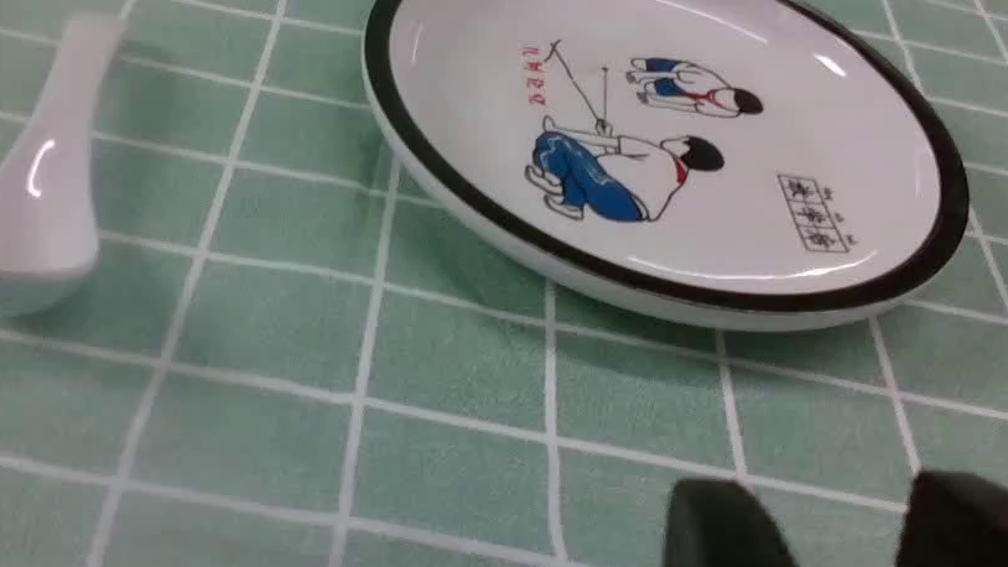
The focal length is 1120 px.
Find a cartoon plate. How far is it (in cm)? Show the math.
Position in the image: (660, 124)
Edge pixels: (374, 2), (945, 264)
Span in pixels = sqrt((945 - 374)^2 + (264 - 2)^2) = 628 px
Physical span ≈ 19.1 cm
Distance from the camera = focal length * physical span / span in pixels = 1120 * 19.1 / 628 = 34.1 cm
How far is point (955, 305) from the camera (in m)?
0.348
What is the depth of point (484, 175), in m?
0.340
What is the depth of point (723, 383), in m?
0.304
